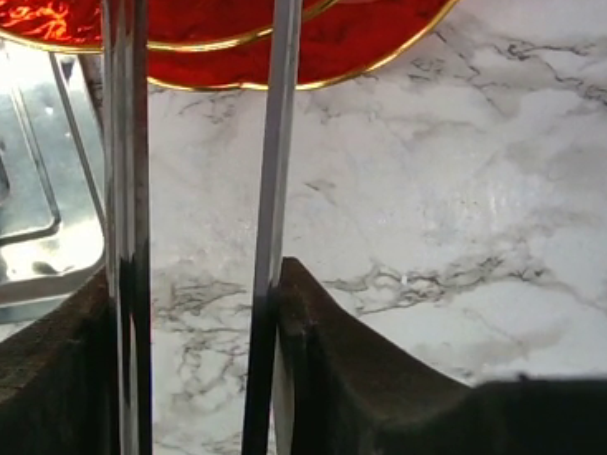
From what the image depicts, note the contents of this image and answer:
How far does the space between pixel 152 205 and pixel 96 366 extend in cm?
23.5

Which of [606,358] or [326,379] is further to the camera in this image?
[606,358]

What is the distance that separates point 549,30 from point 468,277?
4.51 inches

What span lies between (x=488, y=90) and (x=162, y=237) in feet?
0.556

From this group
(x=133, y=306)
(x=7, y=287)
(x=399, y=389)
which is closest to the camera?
(x=399, y=389)

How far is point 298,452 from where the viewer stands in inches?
3.56

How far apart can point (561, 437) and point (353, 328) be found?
2.59 inches

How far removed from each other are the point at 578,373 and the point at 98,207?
246 millimetres

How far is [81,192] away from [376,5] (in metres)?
0.171

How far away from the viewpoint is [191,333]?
0.344m

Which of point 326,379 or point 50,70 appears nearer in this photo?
point 326,379

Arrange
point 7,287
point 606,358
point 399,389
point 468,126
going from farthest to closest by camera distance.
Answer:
point 7,287 → point 606,358 → point 468,126 → point 399,389

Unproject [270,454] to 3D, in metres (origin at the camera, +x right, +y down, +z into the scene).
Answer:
(-0.019, 0.122, 0.360)

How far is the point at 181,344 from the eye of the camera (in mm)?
347

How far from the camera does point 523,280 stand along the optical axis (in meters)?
0.313

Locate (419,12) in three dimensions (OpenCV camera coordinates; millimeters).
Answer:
(44, -83, 251)

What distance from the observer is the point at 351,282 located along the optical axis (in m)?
0.324

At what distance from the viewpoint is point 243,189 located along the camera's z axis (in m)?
0.315

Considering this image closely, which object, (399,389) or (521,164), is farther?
(521,164)

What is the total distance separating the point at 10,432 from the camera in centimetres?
5.9

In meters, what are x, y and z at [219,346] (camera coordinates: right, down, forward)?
(-0.045, 0.062, 0.345)

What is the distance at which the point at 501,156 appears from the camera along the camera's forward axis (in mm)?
296

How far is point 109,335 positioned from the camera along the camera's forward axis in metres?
0.105
